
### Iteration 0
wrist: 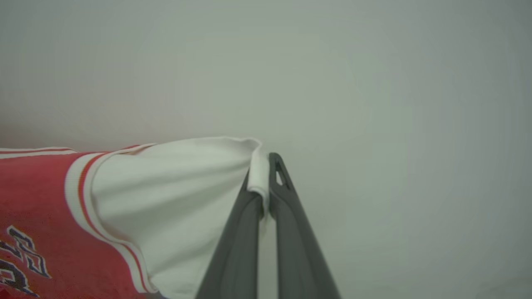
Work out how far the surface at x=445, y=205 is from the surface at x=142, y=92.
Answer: 38.3 cm
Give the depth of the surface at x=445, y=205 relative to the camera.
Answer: 25.0 cm

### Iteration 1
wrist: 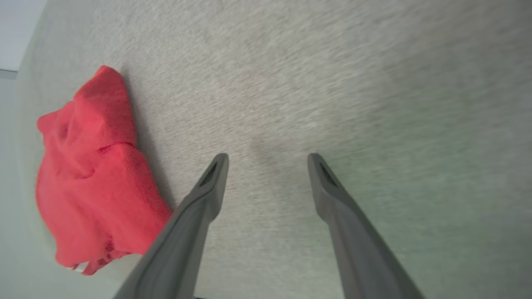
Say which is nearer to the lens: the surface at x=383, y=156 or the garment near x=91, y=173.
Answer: the surface at x=383, y=156

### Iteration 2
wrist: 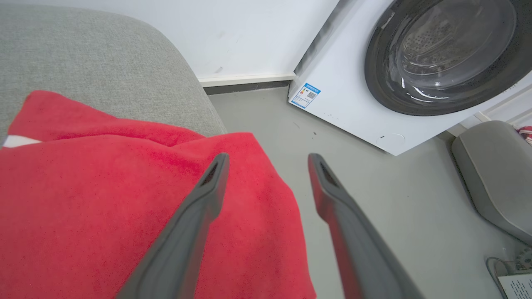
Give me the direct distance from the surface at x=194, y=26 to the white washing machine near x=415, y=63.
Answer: 62.9 cm
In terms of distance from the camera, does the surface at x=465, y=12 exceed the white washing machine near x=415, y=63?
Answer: no
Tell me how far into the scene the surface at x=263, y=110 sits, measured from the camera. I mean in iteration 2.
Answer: 79.7 cm
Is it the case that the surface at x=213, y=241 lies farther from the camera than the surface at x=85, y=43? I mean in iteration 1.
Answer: no
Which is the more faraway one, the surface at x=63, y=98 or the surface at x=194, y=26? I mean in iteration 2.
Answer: the surface at x=194, y=26
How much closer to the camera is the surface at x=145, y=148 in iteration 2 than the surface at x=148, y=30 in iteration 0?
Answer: 4.9 cm
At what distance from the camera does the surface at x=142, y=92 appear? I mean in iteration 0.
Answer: 21.2 cm
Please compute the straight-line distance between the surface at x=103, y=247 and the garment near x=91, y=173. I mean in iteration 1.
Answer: 8.3 cm
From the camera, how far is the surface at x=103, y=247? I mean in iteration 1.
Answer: 18.7 cm
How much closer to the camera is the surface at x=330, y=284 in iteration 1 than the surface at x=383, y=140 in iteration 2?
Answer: 78.2 cm
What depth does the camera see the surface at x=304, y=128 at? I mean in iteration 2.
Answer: 85.8 cm
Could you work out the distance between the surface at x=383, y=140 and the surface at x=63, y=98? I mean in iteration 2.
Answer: 101.3 cm
